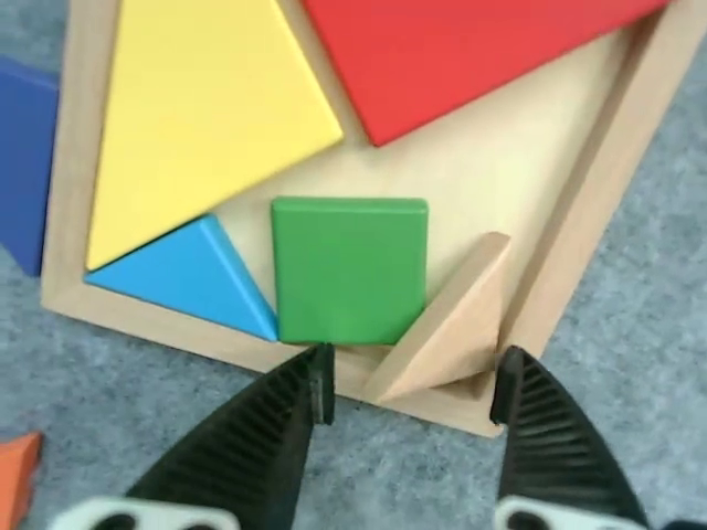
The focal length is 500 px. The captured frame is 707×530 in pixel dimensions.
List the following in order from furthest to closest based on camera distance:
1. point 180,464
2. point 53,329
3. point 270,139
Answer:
1. point 53,329
2. point 270,139
3. point 180,464

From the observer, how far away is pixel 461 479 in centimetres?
14.8

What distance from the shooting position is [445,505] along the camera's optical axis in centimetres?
15.1

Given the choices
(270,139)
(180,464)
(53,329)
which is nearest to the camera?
(180,464)

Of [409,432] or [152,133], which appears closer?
[152,133]

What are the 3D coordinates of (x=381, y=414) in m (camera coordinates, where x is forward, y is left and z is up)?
(0.141, -0.004, -0.042)

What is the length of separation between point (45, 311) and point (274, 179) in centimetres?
7.4

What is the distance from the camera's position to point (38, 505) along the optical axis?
15.7 cm

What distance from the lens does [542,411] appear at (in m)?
0.095

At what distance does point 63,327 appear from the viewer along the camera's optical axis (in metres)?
0.135

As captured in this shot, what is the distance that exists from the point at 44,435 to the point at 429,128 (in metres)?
0.140

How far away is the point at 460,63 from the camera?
0.100 meters

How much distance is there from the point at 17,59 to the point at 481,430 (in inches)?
5.62

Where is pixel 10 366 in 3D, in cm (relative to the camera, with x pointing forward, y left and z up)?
(14.0, 10.0, -2.8)

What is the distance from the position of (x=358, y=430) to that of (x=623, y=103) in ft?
0.348

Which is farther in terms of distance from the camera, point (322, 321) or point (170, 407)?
point (170, 407)

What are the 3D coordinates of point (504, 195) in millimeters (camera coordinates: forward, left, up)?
(116, -32, 16)

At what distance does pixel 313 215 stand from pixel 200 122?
0.031 metres

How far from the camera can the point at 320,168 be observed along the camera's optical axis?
115mm

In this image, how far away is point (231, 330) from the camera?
4.86 inches

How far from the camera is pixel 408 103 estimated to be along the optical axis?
0.338ft

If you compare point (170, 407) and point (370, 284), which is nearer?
point (370, 284)

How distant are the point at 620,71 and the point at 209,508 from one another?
0.114m
